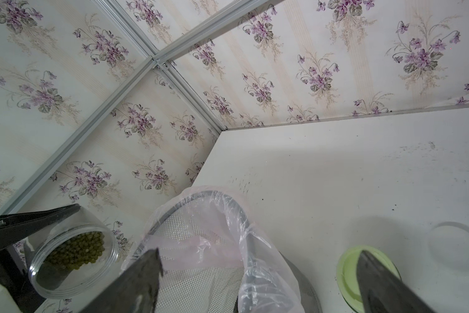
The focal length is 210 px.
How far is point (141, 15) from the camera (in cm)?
67.4
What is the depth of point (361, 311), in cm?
26.8
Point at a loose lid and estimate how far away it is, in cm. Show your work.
Location: (457, 245)
Endpoints: (446, 267), (467, 226)
Apparent span = sqrt((467 - 446)^2 + (267 - 226)^2) = 46 px
Actual span ≈ 7.5 cm
Distance = focal length * actual span / apparent span = 210 * 7.5 / 46 = 34.2 cm
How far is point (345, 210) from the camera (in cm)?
46.7
